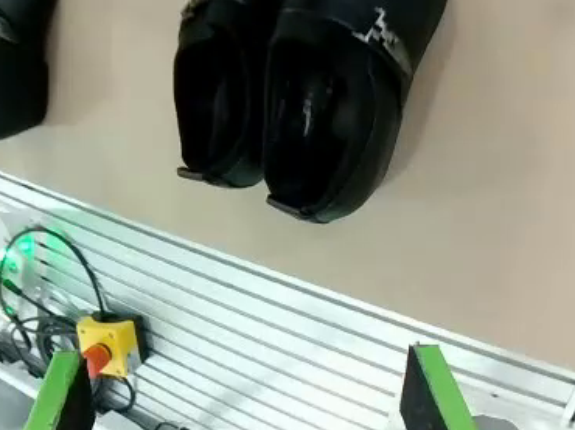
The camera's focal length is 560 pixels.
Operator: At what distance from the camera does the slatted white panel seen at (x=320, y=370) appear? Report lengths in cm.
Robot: Its depth is about 63.8 centimetres.
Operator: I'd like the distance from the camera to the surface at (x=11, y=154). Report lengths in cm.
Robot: Approximately 59.1 centimetres.
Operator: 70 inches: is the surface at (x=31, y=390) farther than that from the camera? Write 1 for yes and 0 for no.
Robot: 0
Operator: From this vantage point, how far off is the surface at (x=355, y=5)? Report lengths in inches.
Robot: About 11.7 inches.
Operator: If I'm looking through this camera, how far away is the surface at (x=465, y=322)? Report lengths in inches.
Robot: I'd estimate 15.7 inches.
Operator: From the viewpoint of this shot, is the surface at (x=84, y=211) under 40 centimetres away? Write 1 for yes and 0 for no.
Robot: 0
